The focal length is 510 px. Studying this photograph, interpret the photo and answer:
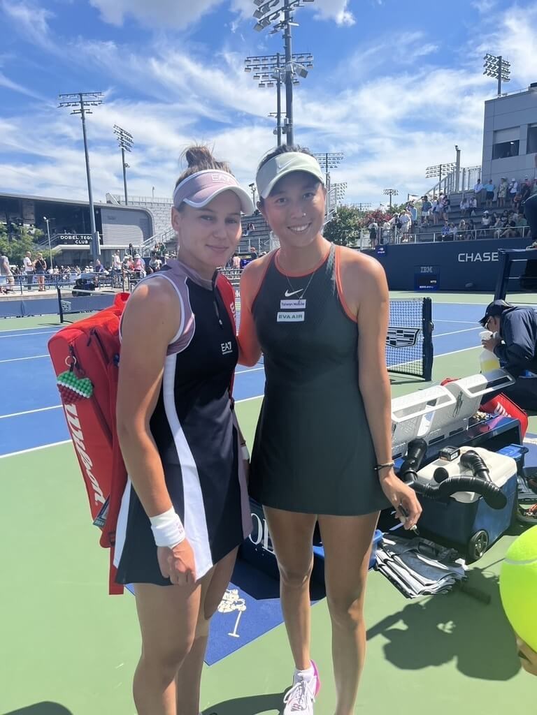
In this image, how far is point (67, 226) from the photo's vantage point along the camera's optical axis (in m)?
65.6

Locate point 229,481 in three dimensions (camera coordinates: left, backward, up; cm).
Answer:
(14, -189, -46)

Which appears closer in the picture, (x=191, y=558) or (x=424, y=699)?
(x=191, y=558)

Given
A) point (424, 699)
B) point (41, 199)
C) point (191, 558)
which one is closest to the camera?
point (191, 558)

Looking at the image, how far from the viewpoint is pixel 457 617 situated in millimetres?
2750

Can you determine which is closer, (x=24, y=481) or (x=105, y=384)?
(x=105, y=384)

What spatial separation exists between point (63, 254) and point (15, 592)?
210 feet

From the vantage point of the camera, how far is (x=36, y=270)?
3347cm

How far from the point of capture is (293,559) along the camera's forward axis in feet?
7.17

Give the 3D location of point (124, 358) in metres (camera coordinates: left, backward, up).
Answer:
(0.43, -1.54, 0.00)

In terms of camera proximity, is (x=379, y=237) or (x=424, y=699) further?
(x=379, y=237)

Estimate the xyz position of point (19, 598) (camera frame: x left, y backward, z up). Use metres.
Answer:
(1.49, -3.06, -1.44)

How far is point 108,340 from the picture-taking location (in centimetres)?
173

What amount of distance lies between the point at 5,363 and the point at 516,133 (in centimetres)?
4147

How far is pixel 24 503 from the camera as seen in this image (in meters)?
4.30

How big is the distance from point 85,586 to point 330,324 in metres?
2.40

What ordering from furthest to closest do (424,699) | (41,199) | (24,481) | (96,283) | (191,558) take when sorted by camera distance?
1. (41,199)
2. (96,283)
3. (24,481)
4. (424,699)
5. (191,558)

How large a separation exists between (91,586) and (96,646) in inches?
21.6

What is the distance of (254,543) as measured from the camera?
328 cm

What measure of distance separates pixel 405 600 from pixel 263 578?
869 millimetres

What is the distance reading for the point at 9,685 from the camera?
2.41 m

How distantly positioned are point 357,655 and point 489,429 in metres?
2.38

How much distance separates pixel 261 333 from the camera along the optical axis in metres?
2.06
